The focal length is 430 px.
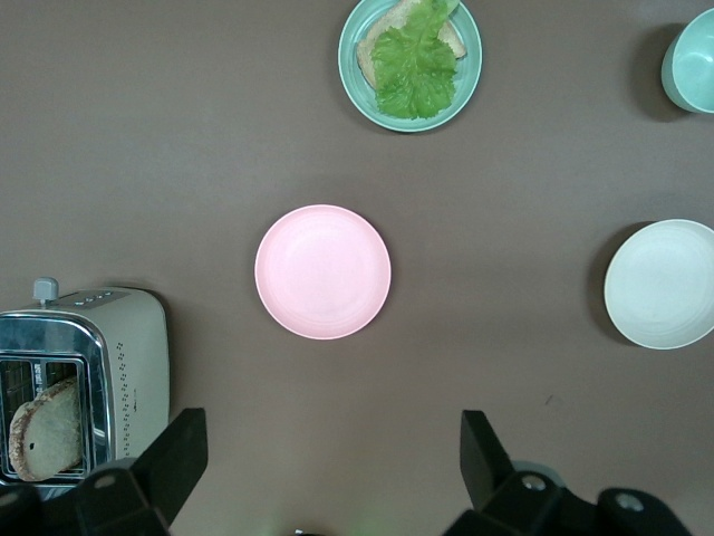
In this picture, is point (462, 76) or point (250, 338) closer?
point (462, 76)

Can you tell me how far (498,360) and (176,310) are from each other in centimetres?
51.0

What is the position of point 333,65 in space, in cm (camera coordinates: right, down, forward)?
(-3.9, -29.6, 61.4)

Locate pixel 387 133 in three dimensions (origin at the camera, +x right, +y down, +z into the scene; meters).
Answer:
(0.040, -0.203, 0.630)

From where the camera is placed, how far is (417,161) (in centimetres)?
63.7

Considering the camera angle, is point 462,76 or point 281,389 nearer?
point 462,76

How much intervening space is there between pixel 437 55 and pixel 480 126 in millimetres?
119

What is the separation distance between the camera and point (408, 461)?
28.05 inches

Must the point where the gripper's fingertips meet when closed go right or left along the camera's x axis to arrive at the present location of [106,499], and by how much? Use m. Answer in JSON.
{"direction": "left", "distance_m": 0.048}

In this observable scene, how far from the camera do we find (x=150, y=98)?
0.618 meters

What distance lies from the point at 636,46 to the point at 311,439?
76.8 centimetres

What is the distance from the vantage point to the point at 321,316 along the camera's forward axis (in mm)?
668

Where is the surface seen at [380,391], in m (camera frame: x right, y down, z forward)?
(0.033, 0.190, 0.693)

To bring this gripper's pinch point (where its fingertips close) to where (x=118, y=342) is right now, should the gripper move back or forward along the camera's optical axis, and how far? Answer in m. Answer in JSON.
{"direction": "forward", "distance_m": 0.374}

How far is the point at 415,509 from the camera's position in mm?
726

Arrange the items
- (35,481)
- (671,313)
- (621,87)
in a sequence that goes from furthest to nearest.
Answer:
(671,313)
(621,87)
(35,481)

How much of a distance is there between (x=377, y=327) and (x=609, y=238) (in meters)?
0.381

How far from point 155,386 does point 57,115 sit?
0.418 meters

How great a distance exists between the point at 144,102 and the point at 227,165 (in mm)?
146

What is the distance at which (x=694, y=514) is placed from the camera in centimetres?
73.4

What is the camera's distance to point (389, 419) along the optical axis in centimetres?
70.0

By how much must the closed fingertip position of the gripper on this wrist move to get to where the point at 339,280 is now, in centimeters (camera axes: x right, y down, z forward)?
(-2.1, -5.0, 49.6)

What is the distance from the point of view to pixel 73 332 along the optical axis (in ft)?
1.641

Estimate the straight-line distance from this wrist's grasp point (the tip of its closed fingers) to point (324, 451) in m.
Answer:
0.593

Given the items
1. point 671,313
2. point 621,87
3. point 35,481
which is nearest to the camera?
point 35,481

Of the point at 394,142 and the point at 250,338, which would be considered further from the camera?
the point at 250,338

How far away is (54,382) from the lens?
0.520 metres
